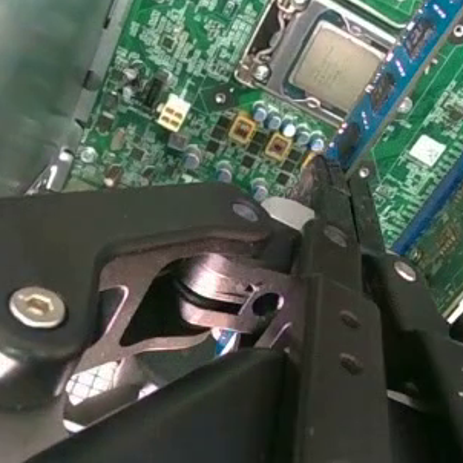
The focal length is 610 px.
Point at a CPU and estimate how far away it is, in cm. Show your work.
Pixel: (336, 62)
Edges: (318, 98), (352, 37)
Span in pixels = √((352 - 318)² + (98 - 37)²) = 70 px
Physical span ≈ 2.9 cm
Distance = focal length × physical span / span in pixels = 610 × 2.9 / 70 = 25.3 cm
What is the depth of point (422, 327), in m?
0.113
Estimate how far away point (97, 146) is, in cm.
28.7
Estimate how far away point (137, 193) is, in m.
0.105
